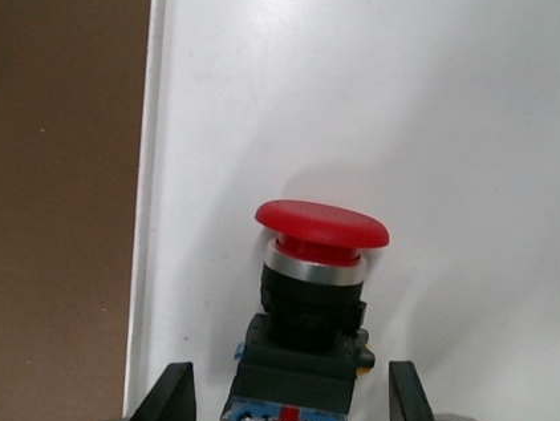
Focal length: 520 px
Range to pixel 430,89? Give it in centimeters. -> 16.1cm
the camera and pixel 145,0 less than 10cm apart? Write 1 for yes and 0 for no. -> 0
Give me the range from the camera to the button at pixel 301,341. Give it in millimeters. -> 142mm
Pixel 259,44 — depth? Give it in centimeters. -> 16.2cm
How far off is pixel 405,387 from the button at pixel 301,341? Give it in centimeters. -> 3.0cm
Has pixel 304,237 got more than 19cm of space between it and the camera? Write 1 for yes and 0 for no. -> 0
